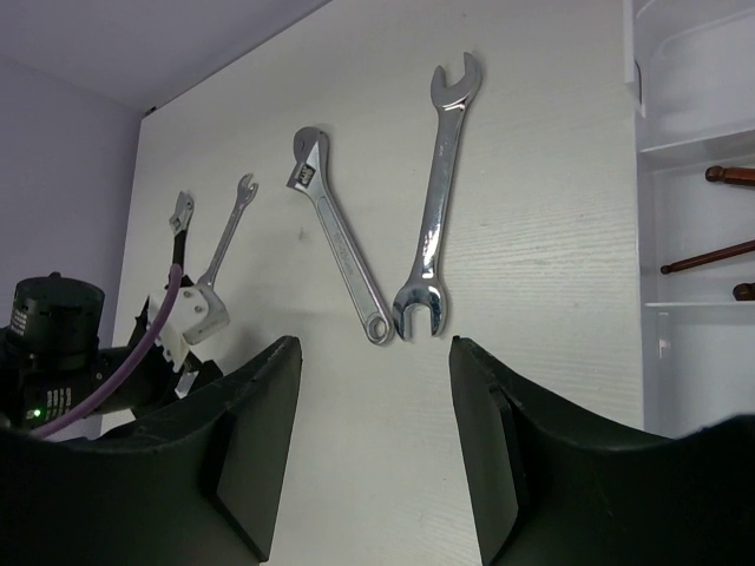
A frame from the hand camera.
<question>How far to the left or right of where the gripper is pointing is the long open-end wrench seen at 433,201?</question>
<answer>1.8 in to the right.</answer>
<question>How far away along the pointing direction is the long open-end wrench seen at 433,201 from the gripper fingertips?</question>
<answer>About 8.0 in.</answer>
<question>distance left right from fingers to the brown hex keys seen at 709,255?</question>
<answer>6.7 in to the right.</answer>
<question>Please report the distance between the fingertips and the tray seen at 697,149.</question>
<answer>About 8.1 in.</answer>
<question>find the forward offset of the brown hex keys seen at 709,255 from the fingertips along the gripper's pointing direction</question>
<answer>About 3.3 in.</answer>
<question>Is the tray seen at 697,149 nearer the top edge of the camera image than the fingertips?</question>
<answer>Yes.</answer>
